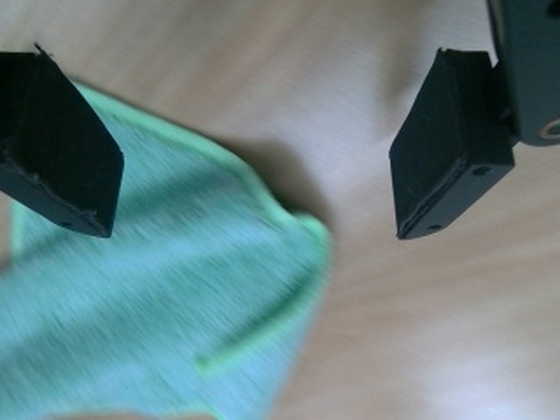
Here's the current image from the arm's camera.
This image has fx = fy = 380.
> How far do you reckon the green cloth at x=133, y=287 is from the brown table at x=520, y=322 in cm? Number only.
16.2
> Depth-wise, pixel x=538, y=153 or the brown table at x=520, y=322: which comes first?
pixel x=538, y=153
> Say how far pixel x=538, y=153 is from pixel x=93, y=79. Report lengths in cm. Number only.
15.3
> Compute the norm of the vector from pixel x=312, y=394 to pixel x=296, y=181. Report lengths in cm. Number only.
12.0
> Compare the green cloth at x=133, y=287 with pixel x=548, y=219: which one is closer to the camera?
pixel x=548, y=219
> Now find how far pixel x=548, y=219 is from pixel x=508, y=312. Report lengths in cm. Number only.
4.3
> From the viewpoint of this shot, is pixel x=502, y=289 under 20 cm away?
yes
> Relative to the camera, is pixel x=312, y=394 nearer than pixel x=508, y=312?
no
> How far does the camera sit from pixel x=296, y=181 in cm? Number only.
14.1
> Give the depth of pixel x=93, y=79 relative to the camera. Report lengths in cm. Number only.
13.5
